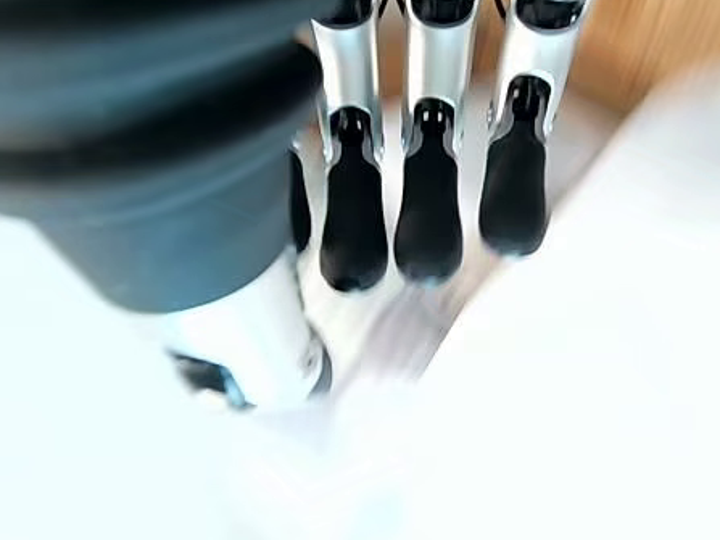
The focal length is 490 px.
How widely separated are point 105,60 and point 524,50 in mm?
101

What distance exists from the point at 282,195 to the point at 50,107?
0.119ft

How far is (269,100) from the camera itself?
6.3 cm

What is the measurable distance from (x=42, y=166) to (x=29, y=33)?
1.7 centimetres

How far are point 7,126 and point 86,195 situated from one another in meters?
0.010

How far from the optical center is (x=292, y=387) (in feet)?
0.495

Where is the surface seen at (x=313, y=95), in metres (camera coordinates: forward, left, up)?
(0.068, 0.007, 0.025)

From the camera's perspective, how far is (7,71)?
0.049 metres

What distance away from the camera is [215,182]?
0.066 m

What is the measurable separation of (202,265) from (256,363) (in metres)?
0.057

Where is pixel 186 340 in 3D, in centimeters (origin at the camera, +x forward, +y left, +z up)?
(11.3, 3.8, -1.6)

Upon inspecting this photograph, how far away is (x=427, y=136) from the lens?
141 millimetres

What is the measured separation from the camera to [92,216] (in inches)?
2.61

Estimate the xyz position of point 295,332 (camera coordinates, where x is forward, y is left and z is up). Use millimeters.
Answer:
(137, 17, -17)

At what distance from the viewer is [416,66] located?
0.450ft

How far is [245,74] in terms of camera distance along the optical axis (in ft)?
0.202

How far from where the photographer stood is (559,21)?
0.358 feet

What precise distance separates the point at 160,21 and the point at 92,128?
0.66 inches
